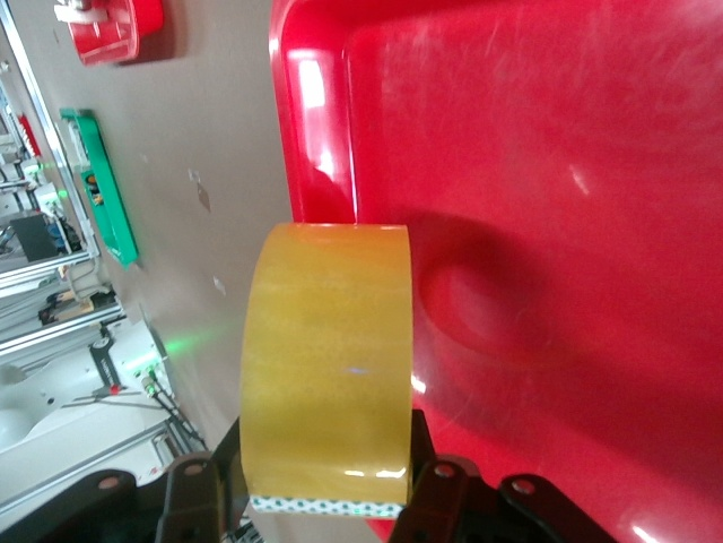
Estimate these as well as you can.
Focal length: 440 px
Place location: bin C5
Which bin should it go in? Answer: Bin C5
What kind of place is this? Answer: A robotics lab or workshop
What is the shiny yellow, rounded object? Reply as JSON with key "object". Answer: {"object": "roll of tape"}
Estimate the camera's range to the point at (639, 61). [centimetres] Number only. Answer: 11.7
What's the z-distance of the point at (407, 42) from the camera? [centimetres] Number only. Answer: 17.7
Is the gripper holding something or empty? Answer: The gripper is holding something between its fingers.
